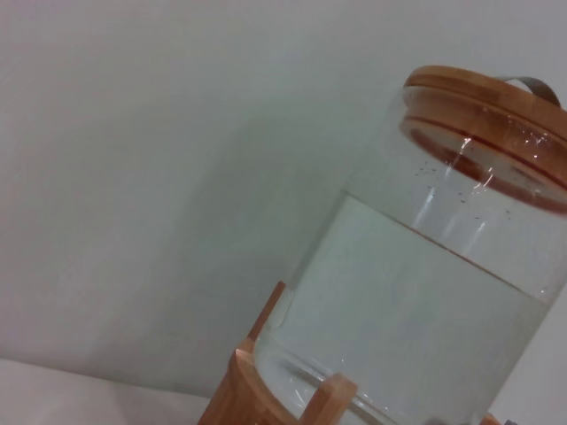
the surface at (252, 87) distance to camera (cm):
40.9
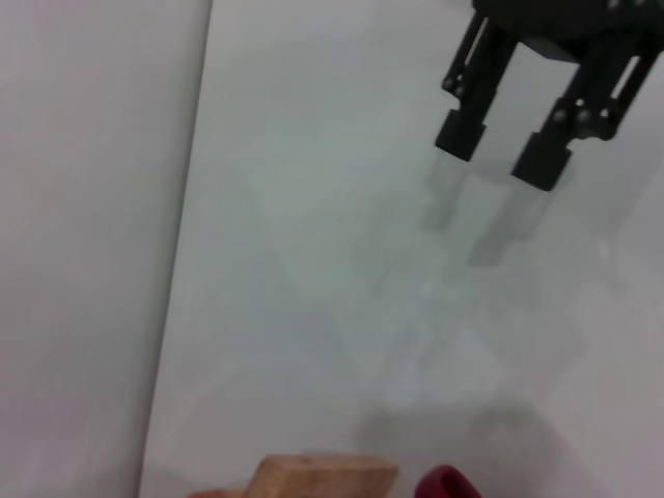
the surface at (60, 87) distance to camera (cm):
40.3
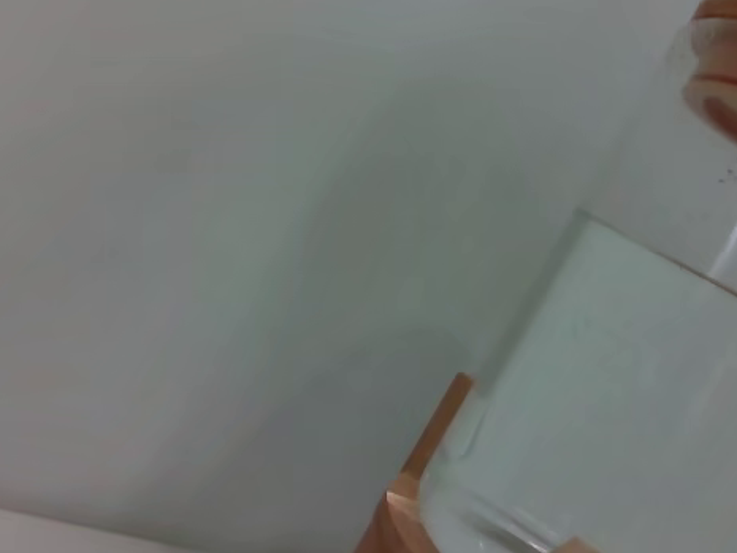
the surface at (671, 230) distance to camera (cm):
29.8
